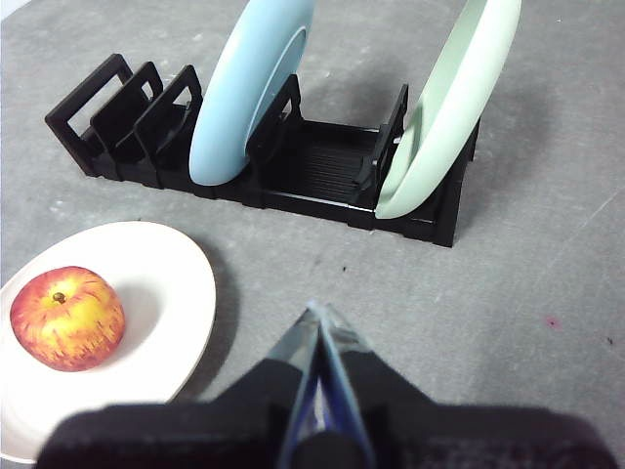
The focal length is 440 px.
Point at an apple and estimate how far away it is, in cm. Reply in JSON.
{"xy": [68, 321], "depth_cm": 30.0}
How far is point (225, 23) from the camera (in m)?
0.669
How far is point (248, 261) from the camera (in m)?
0.393
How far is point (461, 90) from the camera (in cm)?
24.2
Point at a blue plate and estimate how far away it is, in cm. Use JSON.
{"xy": [264, 51], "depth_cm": 29.9}
